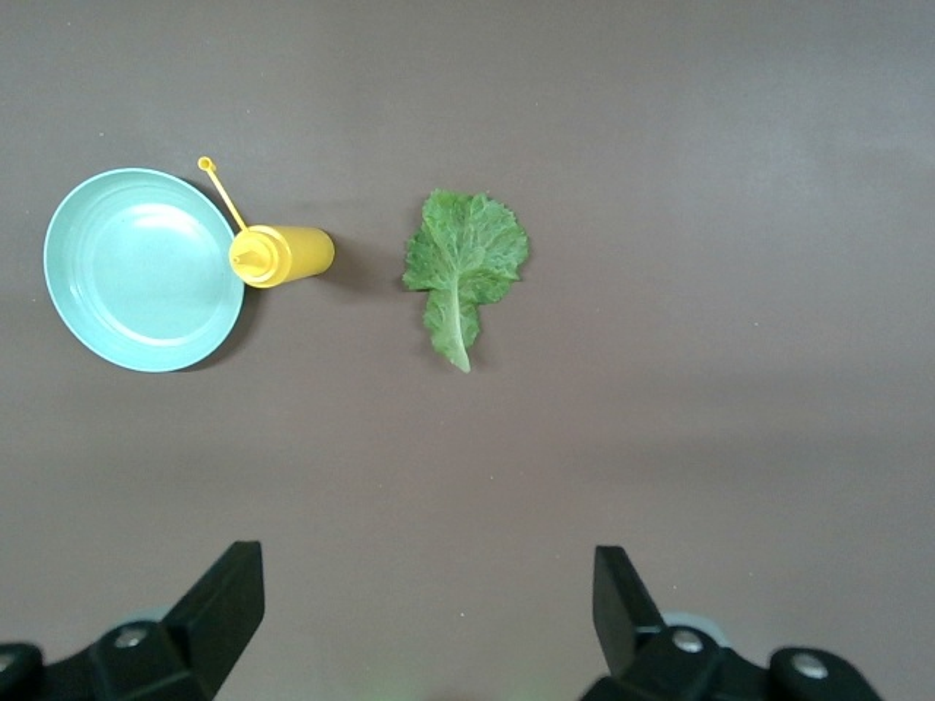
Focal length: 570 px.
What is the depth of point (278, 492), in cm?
61.8
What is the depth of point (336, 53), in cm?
53.0
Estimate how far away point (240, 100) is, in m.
0.54
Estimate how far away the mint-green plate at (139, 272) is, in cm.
55.1
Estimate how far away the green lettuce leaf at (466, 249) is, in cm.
55.4
